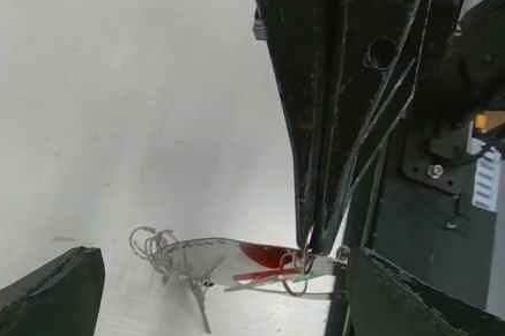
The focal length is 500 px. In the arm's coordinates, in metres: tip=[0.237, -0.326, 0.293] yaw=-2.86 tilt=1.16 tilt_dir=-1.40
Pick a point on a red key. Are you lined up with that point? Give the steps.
Red key: at (262, 255)
Going straight down, the gripper lands at: (142, 307)
Offset right in the picture: about 0.030 m
Offset up in the picture: about 0.010 m
Picture right, in the arm's axes = (cos(yaw), sin(yaw)) = (cos(-2.86), sin(-2.86)) = (-0.961, -0.278)
Picture up, in the arm's axes = (-sin(yaw), cos(yaw)) = (0.278, -0.961)
Move = offset right * picture right + offset up * picture up = 0.030 * (-0.961, -0.278) + 0.010 * (0.278, -0.961) = (-0.026, -0.018) m
Target = tip + move = (0.237, -0.326) + (-0.026, -0.018) = (0.211, -0.344) m
Distance to move = sqrt((-0.026)^2 + (-0.018)^2) = 0.032 m
Lined up (within 0.02 m)? 0.032 >= 0.02, so no
